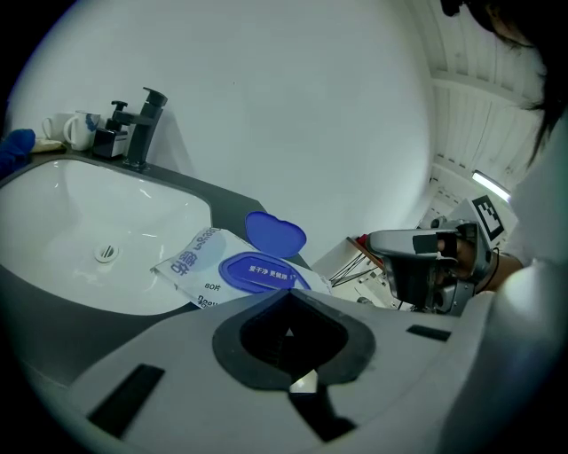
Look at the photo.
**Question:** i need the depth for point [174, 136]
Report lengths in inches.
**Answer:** 10.3 in

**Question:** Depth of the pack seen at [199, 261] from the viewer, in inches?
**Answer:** 4.7 in

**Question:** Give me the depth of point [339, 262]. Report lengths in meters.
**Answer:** 1.348 m

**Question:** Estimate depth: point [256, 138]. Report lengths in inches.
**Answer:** 14.8 in

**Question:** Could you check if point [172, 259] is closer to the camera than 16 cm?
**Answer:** Yes

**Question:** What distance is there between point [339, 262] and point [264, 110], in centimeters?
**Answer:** 141.2 cm

